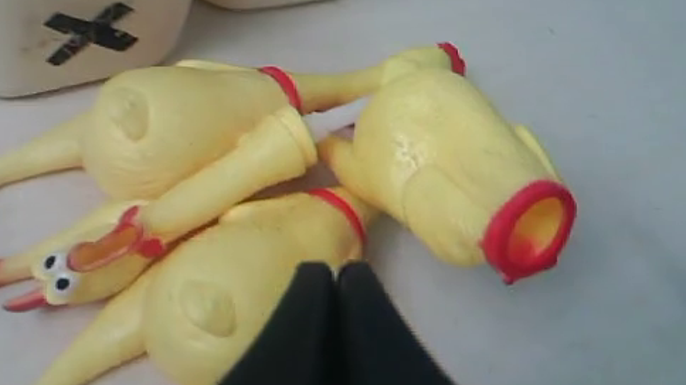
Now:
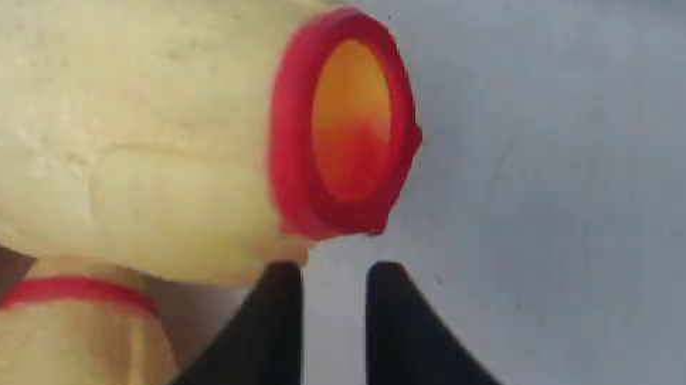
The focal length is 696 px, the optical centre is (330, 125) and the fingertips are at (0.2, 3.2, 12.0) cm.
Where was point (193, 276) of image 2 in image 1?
[423, 234]
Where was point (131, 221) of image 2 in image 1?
[420, 196]
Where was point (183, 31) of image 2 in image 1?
[498, 147]
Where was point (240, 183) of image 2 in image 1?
[477, 215]
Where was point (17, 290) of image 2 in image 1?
[321, 191]
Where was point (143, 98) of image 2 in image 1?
[461, 157]
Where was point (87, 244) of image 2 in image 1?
[386, 192]
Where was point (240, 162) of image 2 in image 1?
[484, 207]
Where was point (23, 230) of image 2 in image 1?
[363, 168]
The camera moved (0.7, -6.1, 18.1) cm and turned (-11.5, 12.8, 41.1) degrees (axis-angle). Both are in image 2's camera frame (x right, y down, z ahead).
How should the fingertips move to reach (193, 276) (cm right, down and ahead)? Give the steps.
Same point in image 1: (423, 234)
Lens distortion: small
Corrected for the turn = (423, 234) rotated by (11.5, -12.8, -41.1) degrees = (279, 71)
Shift in y = 71 - 276 = -205 px
Pixels from centre = 71 - 125 = -54 px
Depth = (focal length * move down - pixels from centre * move ahead) / shift = (696 * (-6.1) - (-54) * 18.1) / (-205) = (-4245.6 - (-977.4)) / (-205) = -3268.2 / (-205) = 15.9 cm
Right of the camera = (x - centre x) * depth / focal length = (193 - 330) * 15.9 / 696 = -3.1 cm
Down from the camera = (y - centre y) * depth / focal length = (276 - 125) * 15.9 / 696 = 3.4 cm
Offset = (right, down, depth) - fingertips = (-3.1, 3.4, 15.9) - (0.2, 3.2, 12.0) = (-3.3, 0.2, 3.9) cm
Would closing now pinch that exact spot? no
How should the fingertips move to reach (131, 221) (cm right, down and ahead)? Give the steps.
Same point in image 1: (420, 196)
Lens distortion: small
Corrected for the turn = (420, 196) rotated by (11.5, -12.8, -41.1) degrees = (252, 44)
Shift in y = 44 - 221 = -177 px
Pixels from centre = 44 - 125 = -81 px
Depth = (focal length * move down - pixels from centre * move ahead) / shift = (696 * (-6.1) - (-81) * 18.1) / (-177) = (-4245.6 - (-1466.1)) / (-177) = -2779.5 / (-177) = 15.7 cm
Right of the camera = (x - centre x) * depth / focal length = (131 - 330) * 15.7 / 696 = -4.5 cm
Down from the camera = (y - centre y) * depth / focal length = (221 - 125) * 15.7 / 696 = 2.2 cm
Offset = (right, down, depth) - fingertips = (-4.5, 2.2, 15.7) - (0.2, 3.2, 12.0) = (-4.7, -1.0, 3.7) cm
Would closing now pinch that exact spot? no
